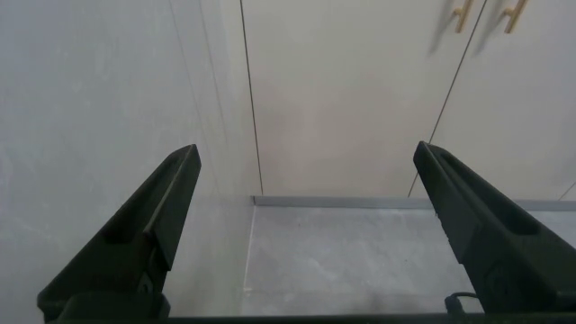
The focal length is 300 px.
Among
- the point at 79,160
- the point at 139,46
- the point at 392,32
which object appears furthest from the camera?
the point at 392,32

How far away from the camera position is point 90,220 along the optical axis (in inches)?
7.35

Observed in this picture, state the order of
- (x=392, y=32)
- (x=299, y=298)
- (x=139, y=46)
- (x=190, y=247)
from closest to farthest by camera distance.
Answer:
1. (x=139, y=46)
2. (x=190, y=247)
3. (x=392, y=32)
4. (x=299, y=298)

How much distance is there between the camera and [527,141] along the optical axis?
0.645 metres

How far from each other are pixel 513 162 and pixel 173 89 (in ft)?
2.505

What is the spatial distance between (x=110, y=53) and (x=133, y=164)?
8.3 cm

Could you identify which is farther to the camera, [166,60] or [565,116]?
[565,116]

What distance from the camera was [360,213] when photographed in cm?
88.1

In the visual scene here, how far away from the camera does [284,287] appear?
735 millimetres

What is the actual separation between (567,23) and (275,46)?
1.600ft

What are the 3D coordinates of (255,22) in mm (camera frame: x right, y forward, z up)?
(-54, 484, 237)

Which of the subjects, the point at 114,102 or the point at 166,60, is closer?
the point at 114,102

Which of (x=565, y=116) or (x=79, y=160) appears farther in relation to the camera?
(x=565, y=116)

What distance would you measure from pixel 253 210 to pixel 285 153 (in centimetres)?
24.8

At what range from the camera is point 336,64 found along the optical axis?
0.537 metres

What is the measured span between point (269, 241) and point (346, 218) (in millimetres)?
237

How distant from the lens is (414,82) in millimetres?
563

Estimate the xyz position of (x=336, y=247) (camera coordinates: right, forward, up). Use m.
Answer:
(0.134, 0.808, -0.227)

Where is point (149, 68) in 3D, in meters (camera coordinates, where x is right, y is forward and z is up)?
(-0.116, 0.244, 0.081)

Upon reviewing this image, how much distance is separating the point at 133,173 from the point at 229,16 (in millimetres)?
348

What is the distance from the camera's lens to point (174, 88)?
29.1 centimetres

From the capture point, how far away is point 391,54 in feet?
1.724

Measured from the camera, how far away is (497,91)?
1.864ft
